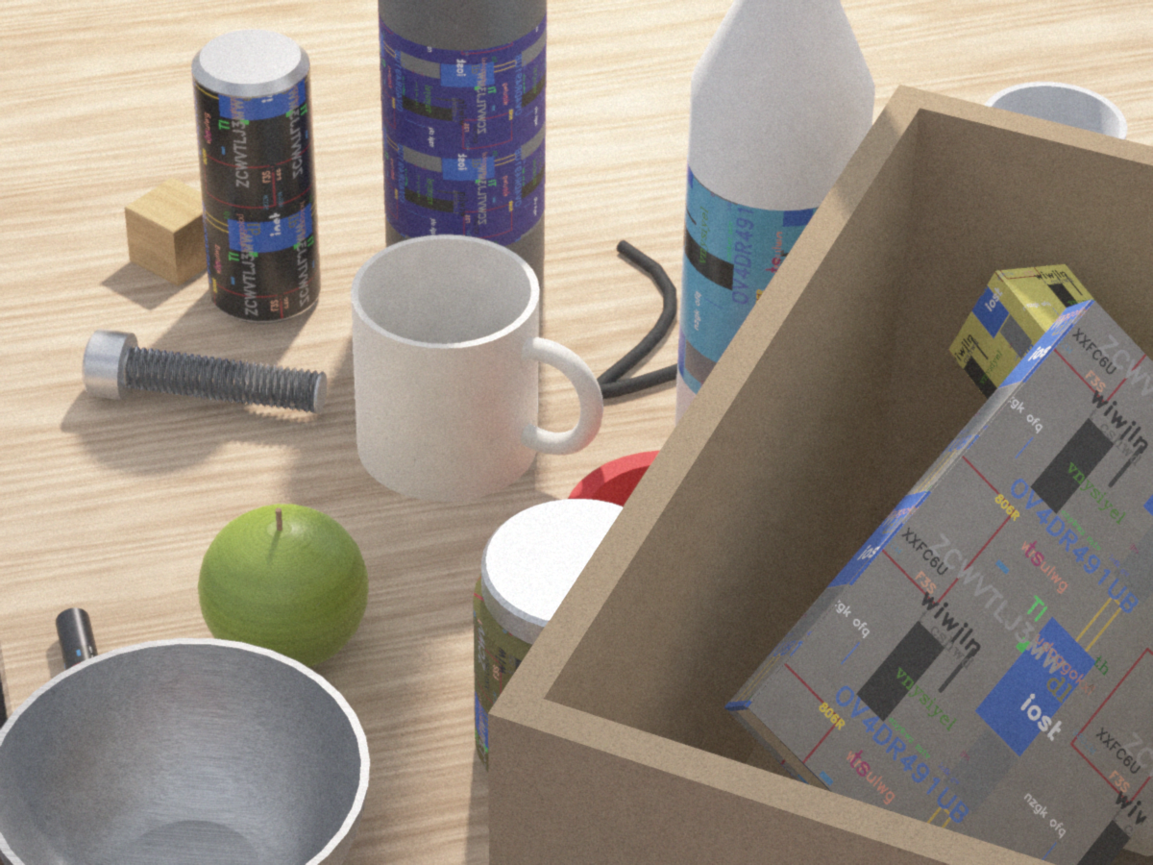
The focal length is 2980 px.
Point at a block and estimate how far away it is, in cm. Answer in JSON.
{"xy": [167, 232], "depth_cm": 140.6}
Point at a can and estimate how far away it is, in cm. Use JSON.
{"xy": [257, 175], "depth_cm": 134.3}
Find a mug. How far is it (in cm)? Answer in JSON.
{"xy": [455, 391], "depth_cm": 126.8}
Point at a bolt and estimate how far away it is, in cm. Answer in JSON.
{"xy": [194, 375], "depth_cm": 134.0}
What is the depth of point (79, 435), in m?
1.338
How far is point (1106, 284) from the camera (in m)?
1.168
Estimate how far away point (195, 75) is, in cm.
132.8
